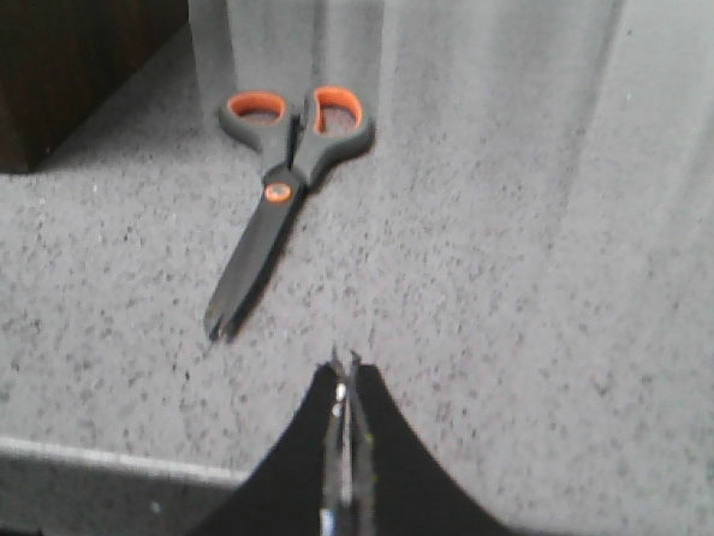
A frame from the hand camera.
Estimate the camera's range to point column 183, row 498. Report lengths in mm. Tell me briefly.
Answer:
Point column 183, row 498 appears at a camera distance of 143 mm.
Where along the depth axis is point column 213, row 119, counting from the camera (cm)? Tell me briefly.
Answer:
Point column 213, row 119 sits 29.9 cm from the camera.
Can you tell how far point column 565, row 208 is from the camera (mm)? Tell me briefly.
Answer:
From where the picture was taken, point column 565, row 208 is about 256 mm away.
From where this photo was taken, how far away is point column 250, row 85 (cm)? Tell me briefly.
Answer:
Point column 250, row 85 is at a depth of 33.5 cm.
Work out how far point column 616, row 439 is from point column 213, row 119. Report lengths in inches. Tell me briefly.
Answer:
Point column 213, row 119 lies at a distance from point column 616, row 439 of about 9.1 in.
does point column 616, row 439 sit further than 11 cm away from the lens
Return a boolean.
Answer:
True
